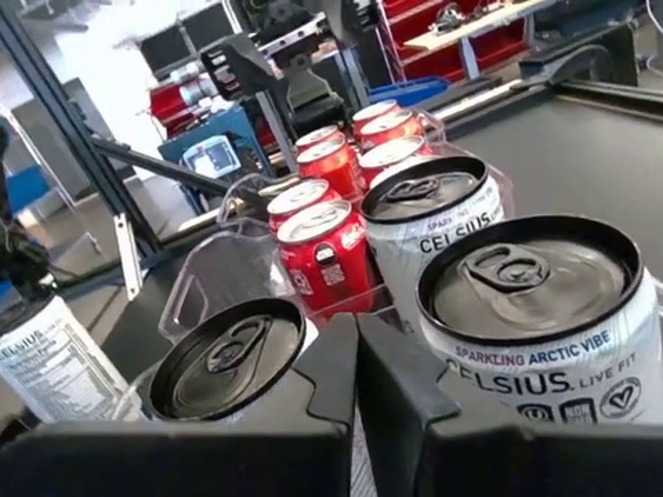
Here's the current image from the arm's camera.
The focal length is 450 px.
Between the grey cans at <532, 311> and the spot at pixel <390, 20>, the one that comes first in depth is the grey cans at <532, 311>.
From the camera's viewpoint, the closer of the spot at pixel <294, 222> and the spot at pixel <579, 369> is the spot at pixel <579, 369>.
The vector from the grey cans at <532, 311> to the spot at pixel <579, 369> has a length of 16mm.
The distance from the camera to the spot at pixel <564, 401> is 100mm.
